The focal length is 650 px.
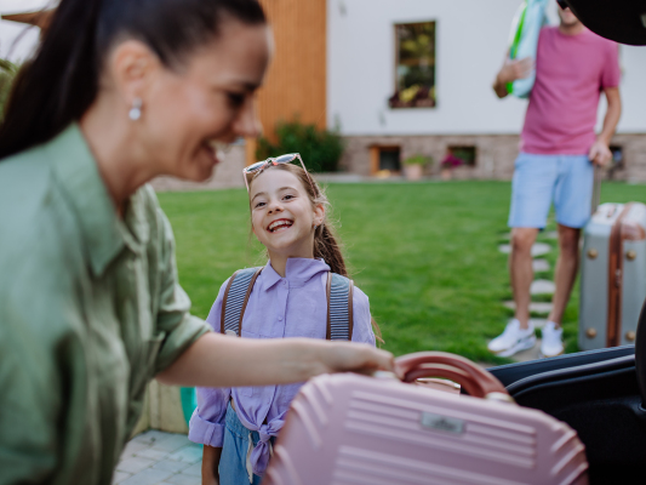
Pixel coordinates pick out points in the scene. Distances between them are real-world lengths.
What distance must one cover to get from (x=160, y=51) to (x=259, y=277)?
3.84ft

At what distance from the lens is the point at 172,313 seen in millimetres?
1259

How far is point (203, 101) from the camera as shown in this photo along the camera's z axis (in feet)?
3.20

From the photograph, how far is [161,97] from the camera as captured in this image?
0.96 metres

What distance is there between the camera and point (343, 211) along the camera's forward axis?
9.50m

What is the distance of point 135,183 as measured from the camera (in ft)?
3.44

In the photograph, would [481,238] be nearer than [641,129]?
Yes

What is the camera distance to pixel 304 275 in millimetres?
1986

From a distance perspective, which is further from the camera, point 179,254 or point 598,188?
point 179,254

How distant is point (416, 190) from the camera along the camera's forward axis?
12.8 meters

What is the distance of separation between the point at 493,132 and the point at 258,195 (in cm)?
1674

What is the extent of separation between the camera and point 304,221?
2055mm

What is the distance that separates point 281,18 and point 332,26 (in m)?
2.36

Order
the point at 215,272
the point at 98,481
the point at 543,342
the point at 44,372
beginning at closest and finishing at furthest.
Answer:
1. the point at 44,372
2. the point at 98,481
3. the point at 543,342
4. the point at 215,272

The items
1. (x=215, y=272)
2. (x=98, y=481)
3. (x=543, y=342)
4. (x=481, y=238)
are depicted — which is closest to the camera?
(x=98, y=481)

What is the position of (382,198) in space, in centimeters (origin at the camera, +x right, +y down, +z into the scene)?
(104, -78, 1142)

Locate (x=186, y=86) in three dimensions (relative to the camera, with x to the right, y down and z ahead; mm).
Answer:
(-202, -229, 960)

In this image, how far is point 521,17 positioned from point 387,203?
22.0 ft

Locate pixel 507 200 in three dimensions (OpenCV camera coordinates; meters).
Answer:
(3.09, -0.70, 10.90)

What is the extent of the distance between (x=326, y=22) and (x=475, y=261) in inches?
576

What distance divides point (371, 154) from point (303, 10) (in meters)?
4.44

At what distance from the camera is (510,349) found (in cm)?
364

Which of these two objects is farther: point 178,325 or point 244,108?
point 178,325
